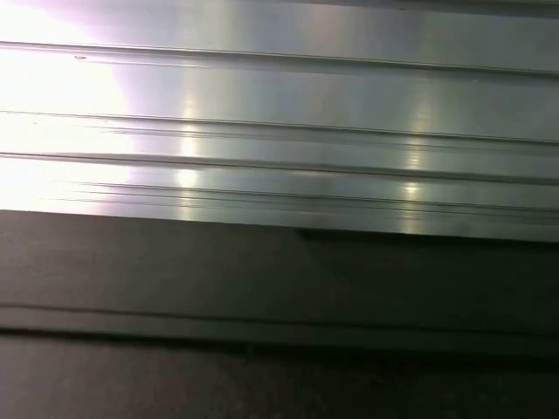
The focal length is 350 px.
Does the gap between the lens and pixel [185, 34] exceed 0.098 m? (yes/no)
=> yes
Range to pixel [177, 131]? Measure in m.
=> 0.203
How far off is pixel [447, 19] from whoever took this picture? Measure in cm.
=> 19.2
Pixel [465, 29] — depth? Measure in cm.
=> 19.2
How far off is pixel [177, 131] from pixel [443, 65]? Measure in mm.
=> 157
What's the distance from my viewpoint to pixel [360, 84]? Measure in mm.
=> 197
